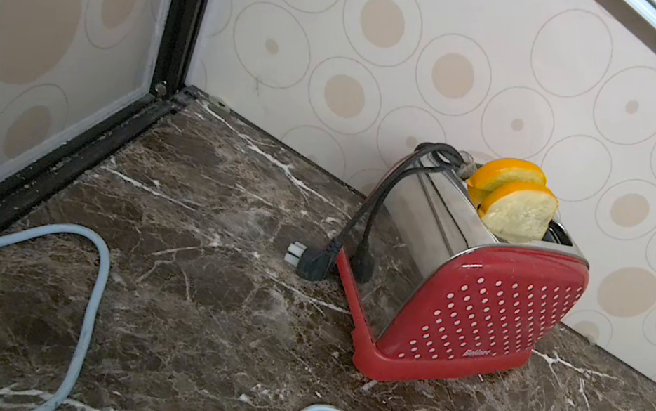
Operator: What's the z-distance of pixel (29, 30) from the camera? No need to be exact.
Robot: 0.51m
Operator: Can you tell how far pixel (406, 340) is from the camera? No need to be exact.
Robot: 0.46m
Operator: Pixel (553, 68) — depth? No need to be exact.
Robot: 0.59m
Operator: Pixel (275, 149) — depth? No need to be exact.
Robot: 0.72m
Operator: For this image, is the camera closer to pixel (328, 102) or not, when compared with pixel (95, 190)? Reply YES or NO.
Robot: NO
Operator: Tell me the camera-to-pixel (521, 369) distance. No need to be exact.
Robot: 0.61m
